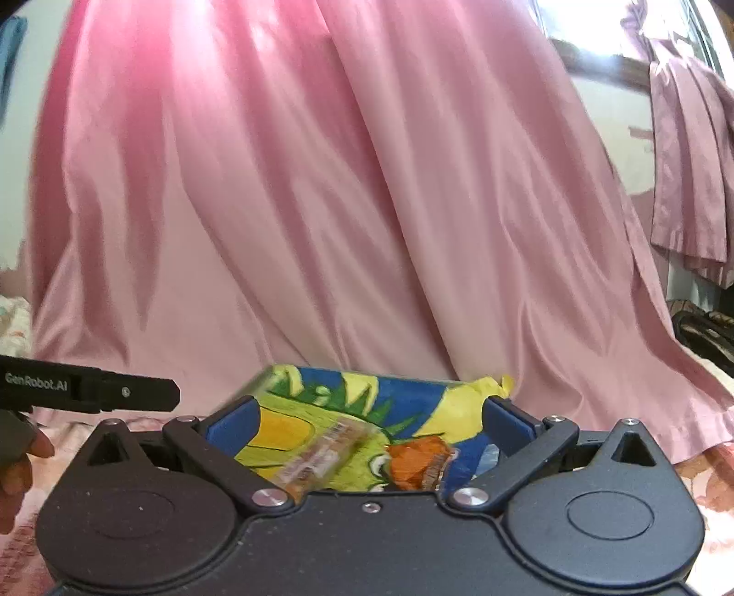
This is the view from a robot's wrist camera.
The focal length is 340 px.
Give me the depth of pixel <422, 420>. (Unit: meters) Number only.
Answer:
0.431
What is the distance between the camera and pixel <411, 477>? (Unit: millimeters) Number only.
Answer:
275
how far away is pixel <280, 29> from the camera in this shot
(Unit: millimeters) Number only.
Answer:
401
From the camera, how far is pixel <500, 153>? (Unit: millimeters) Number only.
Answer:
400
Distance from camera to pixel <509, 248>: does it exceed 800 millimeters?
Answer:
No
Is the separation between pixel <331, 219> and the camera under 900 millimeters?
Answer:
Yes
